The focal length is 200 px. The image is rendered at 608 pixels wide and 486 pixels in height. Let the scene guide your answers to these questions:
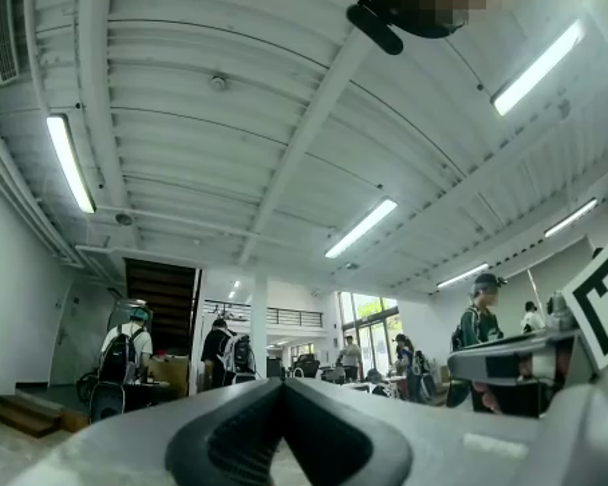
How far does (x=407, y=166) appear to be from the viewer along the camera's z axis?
1998mm

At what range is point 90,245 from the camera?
2151mm

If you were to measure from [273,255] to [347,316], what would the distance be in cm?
302.7

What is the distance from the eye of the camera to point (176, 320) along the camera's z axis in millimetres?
3282

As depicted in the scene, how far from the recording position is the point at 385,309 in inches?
199.92

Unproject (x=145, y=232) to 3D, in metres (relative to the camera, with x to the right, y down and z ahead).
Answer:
(-2.268, -0.229, 2.429)

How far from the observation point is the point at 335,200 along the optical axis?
92.57 inches

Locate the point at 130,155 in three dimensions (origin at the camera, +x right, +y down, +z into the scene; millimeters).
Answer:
(-1621, -915, 1510)

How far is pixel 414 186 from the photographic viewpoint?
222.0 cm

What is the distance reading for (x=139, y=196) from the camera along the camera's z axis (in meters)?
1.917

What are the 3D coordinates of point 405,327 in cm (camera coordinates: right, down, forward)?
(284.3, 222.9, 505.1)

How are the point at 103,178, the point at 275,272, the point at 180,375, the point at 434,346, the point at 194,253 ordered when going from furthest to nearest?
1. the point at 434,346
2. the point at 275,272
3. the point at 194,253
4. the point at 180,375
5. the point at 103,178

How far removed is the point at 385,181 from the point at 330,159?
0.674 meters

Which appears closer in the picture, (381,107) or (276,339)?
(381,107)

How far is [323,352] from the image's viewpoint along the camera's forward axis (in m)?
4.826

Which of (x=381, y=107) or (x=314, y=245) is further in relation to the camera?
(x=314, y=245)

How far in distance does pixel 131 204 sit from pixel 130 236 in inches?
23.14

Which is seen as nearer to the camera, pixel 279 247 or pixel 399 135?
pixel 399 135

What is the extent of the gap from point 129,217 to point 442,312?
6495 mm

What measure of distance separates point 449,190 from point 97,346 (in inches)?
256.15

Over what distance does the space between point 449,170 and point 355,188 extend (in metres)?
1.079

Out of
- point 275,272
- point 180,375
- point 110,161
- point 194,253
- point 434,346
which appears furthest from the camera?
point 434,346

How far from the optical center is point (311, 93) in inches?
55.30
